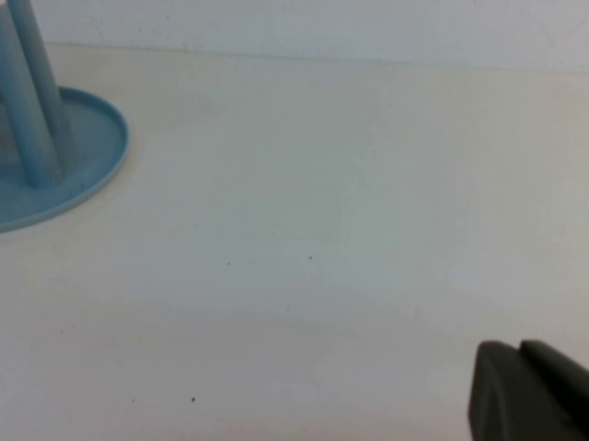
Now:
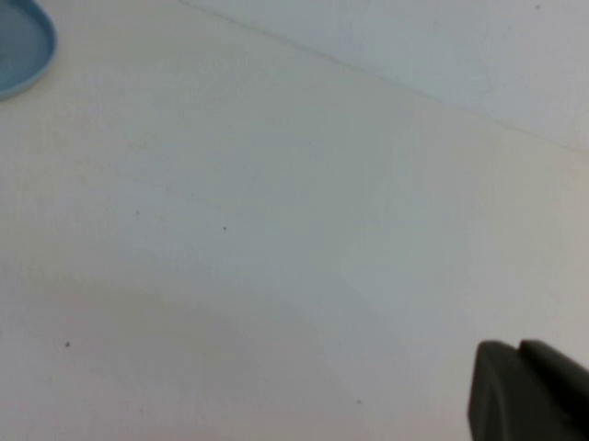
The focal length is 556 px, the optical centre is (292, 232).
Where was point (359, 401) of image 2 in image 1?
hidden
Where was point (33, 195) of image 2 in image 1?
[139, 272]
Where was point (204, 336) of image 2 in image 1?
[317, 367]
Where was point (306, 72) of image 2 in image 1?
[358, 83]
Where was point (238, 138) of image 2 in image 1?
[307, 168]
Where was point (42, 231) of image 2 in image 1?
[154, 302]
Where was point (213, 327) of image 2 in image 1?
[324, 356]
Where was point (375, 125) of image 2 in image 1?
[439, 115]
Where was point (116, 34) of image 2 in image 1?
[177, 104]
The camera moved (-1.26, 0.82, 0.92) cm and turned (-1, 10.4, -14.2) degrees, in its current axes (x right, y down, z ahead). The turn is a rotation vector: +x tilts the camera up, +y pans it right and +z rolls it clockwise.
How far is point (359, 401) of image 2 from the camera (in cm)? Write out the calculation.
Same point in image 1: hidden, so can't triangulate
Estimated depth ≈ 29.2 cm
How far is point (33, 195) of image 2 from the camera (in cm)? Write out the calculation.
Same point in image 1: (139, 272)
Lens distortion: small
With the camera's turn undone = (139, 272) rotated by (1, -10.4, 14.2) degrees = (20, 210)
Shift in y = 210 - 195 = 15 px
Pixels from centre = 210 - 232 = -22 px
Depth = (focal length * move down - pixels from centre * move ahead) / shift = (556 * 0.82 - (-22) * 0.92) / 15 = (455.92 - (-20.24)) / 15 = 476.16 / 15 = 31.7 cm
